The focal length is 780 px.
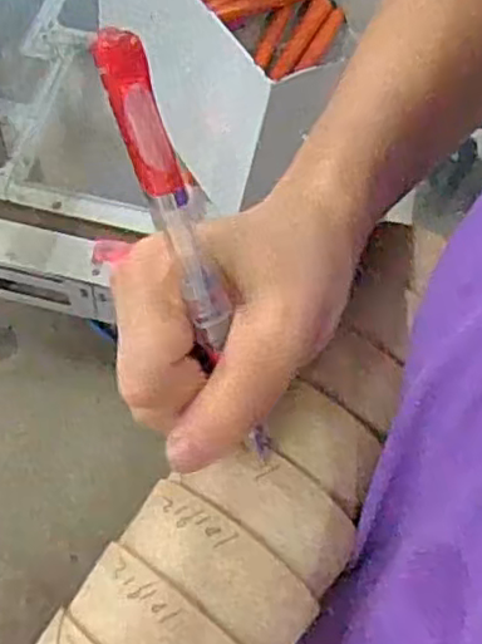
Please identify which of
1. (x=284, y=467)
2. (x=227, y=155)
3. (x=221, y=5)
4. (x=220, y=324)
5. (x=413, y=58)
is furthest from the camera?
(x=227, y=155)

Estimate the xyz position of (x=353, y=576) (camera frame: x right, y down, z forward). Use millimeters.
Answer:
(38, 86, 285)

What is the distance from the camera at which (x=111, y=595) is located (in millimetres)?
264

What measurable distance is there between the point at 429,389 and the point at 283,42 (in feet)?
2.36

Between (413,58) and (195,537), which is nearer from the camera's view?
(195,537)

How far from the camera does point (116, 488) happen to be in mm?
1250

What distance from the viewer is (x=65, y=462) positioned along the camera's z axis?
1.27m

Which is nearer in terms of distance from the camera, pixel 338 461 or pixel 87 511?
pixel 338 461

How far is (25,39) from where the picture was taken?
48.73 inches

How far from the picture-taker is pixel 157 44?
114.6 cm

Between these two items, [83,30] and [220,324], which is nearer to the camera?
[220,324]

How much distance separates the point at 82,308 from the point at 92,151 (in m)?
0.29

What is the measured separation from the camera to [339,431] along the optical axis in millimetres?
279

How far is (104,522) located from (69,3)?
2.833ft

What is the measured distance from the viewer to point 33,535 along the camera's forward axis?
1.23 metres

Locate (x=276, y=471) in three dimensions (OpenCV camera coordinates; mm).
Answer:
(12, 50, 276)

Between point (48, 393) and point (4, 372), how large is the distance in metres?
0.09

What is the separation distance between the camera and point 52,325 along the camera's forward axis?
1387 millimetres

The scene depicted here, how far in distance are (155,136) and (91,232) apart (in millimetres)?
903

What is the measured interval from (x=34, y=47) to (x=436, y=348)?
1.18m

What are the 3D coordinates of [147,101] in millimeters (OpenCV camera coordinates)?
(-27, -65, 221)

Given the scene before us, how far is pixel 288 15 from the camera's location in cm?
86.8

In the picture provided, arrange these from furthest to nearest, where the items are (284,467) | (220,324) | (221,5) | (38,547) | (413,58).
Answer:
(38,547) > (221,5) > (413,58) > (284,467) > (220,324)
